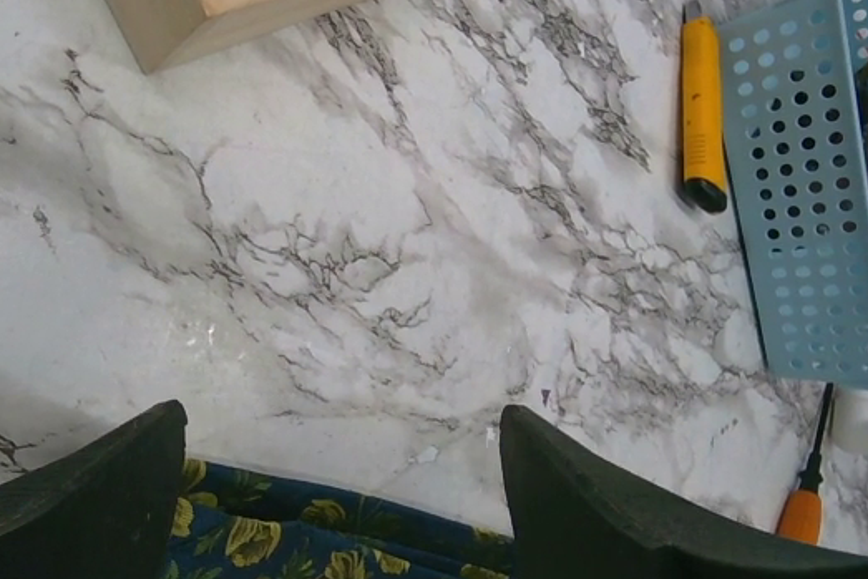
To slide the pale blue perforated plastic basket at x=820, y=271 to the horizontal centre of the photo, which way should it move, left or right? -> Left.
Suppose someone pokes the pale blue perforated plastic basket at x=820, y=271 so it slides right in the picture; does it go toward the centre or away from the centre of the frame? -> Away from the centre.
